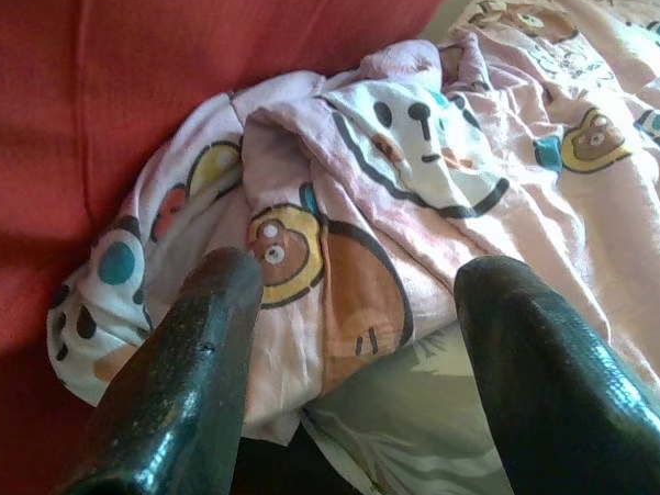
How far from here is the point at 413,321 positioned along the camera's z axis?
302 millimetres

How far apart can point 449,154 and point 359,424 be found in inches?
9.29

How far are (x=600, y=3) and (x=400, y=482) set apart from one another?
107.9cm

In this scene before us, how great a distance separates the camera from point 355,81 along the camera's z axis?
1.586ft

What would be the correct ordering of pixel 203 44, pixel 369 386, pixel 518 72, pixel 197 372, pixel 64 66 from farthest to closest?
pixel 518 72 > pixel 369 386 > pixel 203 44 > pixel 64 66 > pixel 197 372

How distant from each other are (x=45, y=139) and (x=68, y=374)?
0.158 metres

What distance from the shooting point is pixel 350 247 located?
0.996 ft

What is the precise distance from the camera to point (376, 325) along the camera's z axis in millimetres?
290

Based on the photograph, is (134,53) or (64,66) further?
(134,53)

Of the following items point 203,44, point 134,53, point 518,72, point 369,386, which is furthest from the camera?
point 518,72

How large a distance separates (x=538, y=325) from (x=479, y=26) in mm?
881

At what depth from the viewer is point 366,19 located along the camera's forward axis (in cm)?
48.1

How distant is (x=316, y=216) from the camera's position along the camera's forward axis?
314 millimetres

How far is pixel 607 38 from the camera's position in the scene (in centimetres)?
79.5

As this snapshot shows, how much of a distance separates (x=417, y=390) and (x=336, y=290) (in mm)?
106

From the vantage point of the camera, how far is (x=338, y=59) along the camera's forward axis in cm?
51.2

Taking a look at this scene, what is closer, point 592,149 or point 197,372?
point 197,372

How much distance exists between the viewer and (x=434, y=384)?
0.327 metres

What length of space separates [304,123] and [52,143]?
0.166 meters

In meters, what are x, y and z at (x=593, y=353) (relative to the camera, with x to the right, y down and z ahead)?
(0.038, 0.015, 0.063)

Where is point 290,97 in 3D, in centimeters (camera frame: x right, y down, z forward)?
(-3.7, -13.8, 40.5)

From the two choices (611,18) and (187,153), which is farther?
(611,18)

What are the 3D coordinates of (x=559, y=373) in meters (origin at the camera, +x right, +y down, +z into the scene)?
(0.033, 0.018, 0.063)
